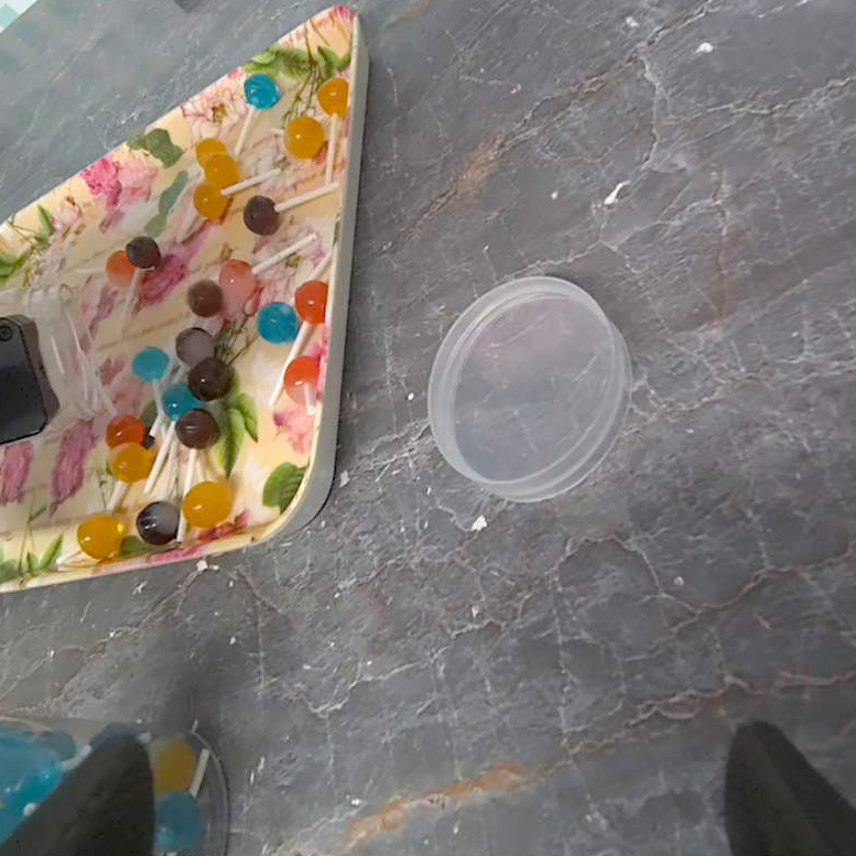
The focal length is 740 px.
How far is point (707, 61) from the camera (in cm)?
21.0
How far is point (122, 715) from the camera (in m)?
0.25
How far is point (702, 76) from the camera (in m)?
0.21
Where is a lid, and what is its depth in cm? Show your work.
Location: (531, 366)
Endpoints: (470, 477), (590, 298)
Apparent size = √((590 − 470)² + (477 − 298)²) = 216 px
Actual size ≈ 5.5 cm
Depth = focal length × actual size ÷ apparent size = 740 × 5.5 ÷ 216 = 18.8 cm
